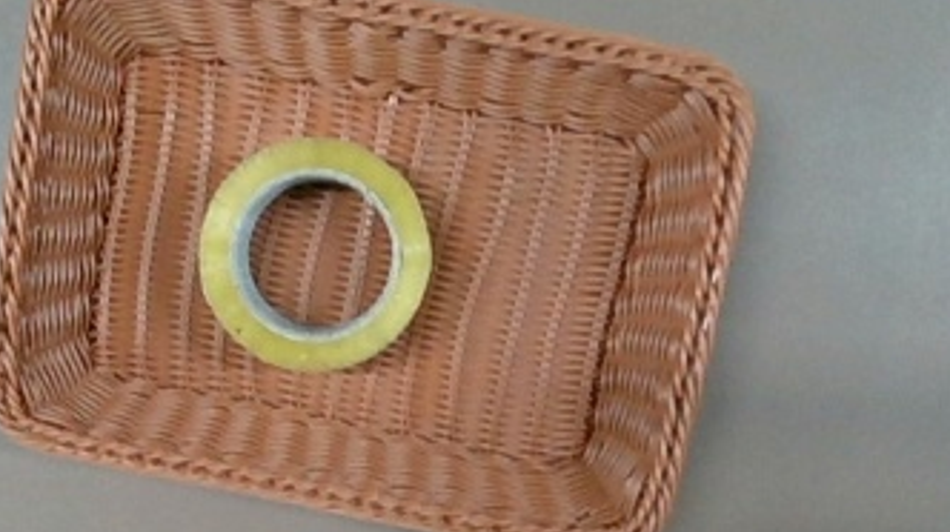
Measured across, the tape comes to 11.3 centimetres.
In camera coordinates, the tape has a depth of 54.2 centimetres.
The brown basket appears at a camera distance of 57.6 centimetres.
